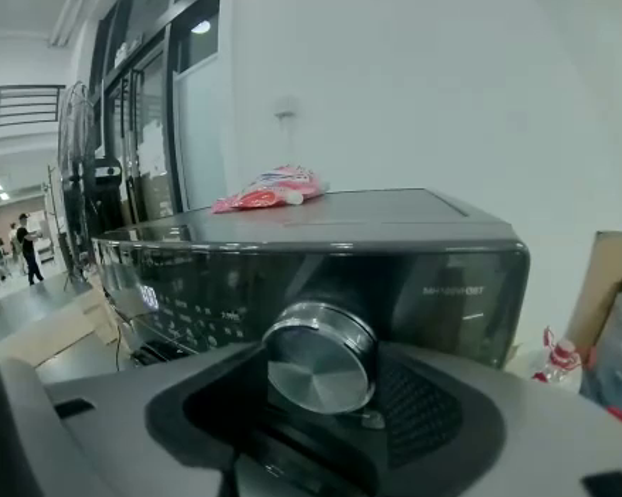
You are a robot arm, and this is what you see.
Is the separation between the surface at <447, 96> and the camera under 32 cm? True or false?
False.
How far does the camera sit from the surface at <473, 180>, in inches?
24.6 in.
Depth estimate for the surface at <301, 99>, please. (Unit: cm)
77.9 cm.
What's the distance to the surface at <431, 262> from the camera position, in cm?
9.7 cm.
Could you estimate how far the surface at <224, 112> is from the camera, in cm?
91.5 cm.
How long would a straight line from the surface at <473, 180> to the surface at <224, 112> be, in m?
1.138 m.
